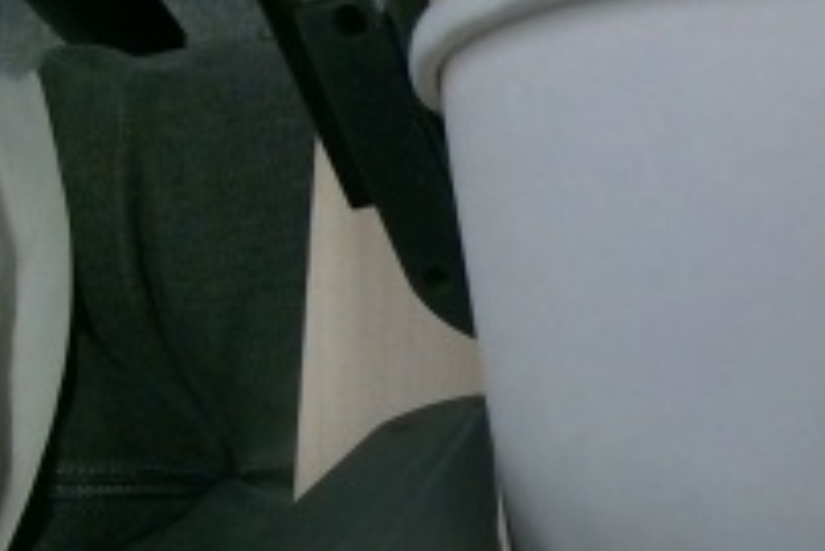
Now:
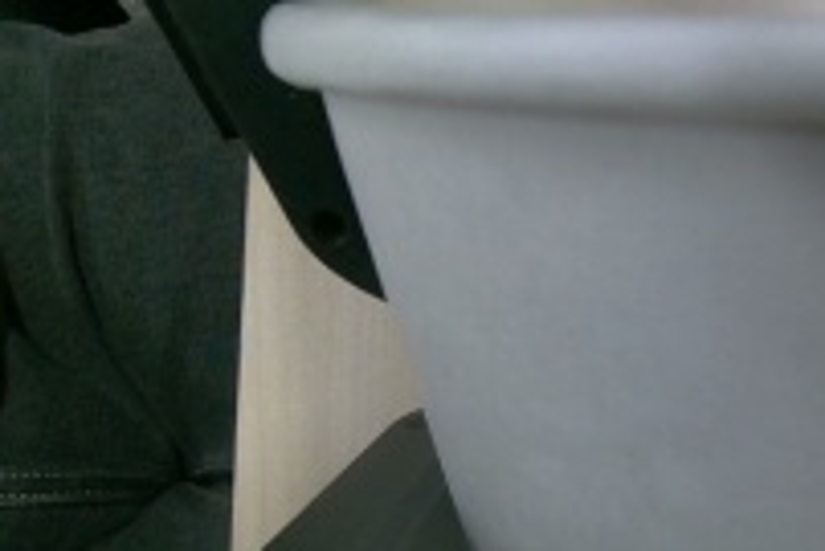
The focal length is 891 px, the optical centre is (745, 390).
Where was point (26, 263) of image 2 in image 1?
[97, 271]
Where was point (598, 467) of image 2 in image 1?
[656, 475]
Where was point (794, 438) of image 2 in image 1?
[811, 457]
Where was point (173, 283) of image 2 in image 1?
[230, 292]
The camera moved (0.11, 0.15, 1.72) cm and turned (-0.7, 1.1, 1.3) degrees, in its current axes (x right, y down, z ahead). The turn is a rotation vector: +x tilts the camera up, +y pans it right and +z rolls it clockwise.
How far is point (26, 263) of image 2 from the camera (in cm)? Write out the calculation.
In image 1: (97, 271)
Lens distortion: too large to triangulate
Depth by eye ~ 30.3 cm
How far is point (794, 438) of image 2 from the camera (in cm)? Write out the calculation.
In image 1: (811, 457)
Lens distortion: small
Corrected for the turn = (811, 457) rotated by (0.7, -1.1, -1.3) degrees = (795, 445)
Shift in y = 445 - 438 = 7 px, too small to triangulate
Depth by eye ~ 4.8 cm
